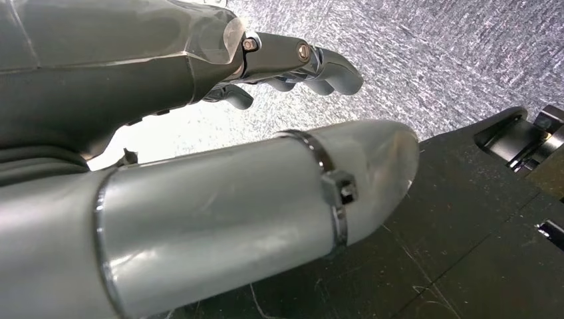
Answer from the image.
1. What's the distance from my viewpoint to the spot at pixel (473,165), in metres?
I'd say 0.130 metres.
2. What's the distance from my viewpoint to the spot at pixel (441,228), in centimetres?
The depth is 10.3 centimetres.
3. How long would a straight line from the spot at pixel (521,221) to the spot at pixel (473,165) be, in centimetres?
approx 3.1 centimetres
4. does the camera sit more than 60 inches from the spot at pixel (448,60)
Nope.
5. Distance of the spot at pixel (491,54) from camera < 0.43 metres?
Nope.
